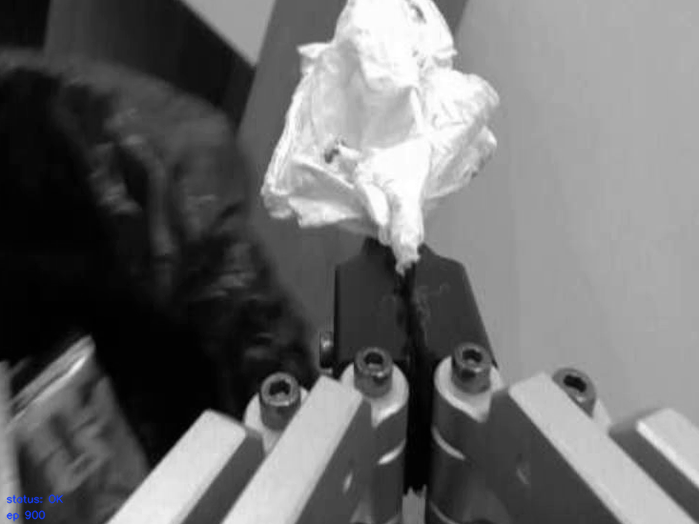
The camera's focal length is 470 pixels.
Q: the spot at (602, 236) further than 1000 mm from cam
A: no
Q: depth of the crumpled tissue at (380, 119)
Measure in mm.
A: The camera is 125 mm from the crumpled tissue at (380, 119).
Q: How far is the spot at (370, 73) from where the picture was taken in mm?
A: That's 123 mm.
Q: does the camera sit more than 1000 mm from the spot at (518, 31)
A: no
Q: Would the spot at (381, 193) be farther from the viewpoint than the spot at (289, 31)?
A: no
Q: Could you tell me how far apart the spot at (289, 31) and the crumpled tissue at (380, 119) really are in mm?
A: My estimate is 308 mm.
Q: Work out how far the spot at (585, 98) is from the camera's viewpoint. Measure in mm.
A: Depth: 620 mm.
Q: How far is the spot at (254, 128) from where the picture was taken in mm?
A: I'd estimate 423 mm.
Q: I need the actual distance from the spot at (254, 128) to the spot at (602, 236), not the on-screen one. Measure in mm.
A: Approximately 471 mm.
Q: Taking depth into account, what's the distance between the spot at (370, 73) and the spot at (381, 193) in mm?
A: Straight line: 24 mm.
